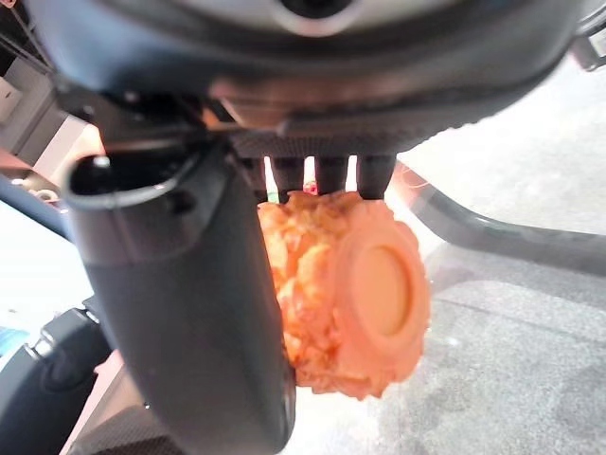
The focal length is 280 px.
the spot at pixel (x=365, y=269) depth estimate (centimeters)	10.0
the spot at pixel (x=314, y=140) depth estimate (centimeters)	7.0
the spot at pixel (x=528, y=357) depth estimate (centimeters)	41.5
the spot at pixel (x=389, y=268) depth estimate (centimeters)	11.0
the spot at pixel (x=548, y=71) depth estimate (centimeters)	5.1
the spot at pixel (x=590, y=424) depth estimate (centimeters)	32.2
